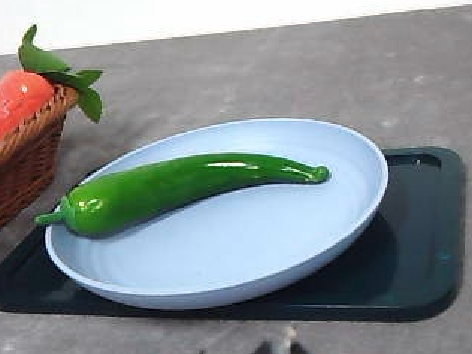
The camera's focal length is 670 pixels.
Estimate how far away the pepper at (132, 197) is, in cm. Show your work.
Real span ≈ 15.7 cm
Endpoints: (36, 221), (289, 160)
Span in the image = √((289 − 36)² + (221 − 160)²) = 260 px
Distance from the camera = focal length × real span ÷ span in the image = 670 × 15.7 ÷ 260 = 40.5 cm
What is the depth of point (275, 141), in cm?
46.1
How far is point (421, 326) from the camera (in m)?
0.311
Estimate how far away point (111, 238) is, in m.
0.407
